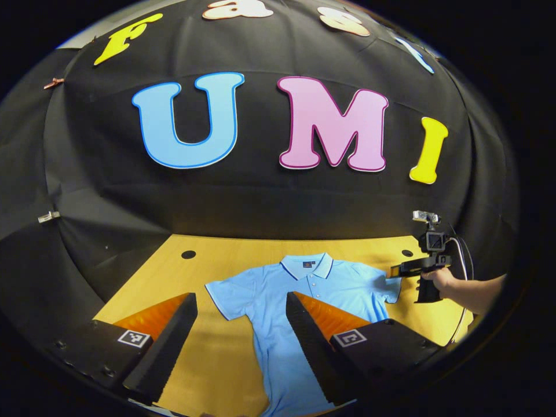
Which is farther from the spot the photo was taken from, point column 261, row 307 or the wooden worktop at column 225, row 255? Given point column 261, row 307 and the wooden worktop at column 225, row 255, the farther one from the lens is the wooden worktop at column 225, row 255.
Which is farther from the spot the photo was taken from, point column 323, row 109 or point column 381, row 179? Given point column 323, row 109 and point column 381, row 179, the farther one from the lens is point column 381, row 179.
Which is farther from the spot the photo was taken from, point column 304, row 261 or point column 253, row 305? Given point column 304, row 261 and point column 253, row 305, the farther one from the lens is point column 304, row 261.
What's the depth to point column 198, row 90? A rough figure will do. The range from the camera to point column 198, row 90 is 38 centimetres.
I'd like the distance from the camera to point column 119, row 106. A rough figure will do. By my estimate, point column 119, row 106 is 33 centimetres from the camera.
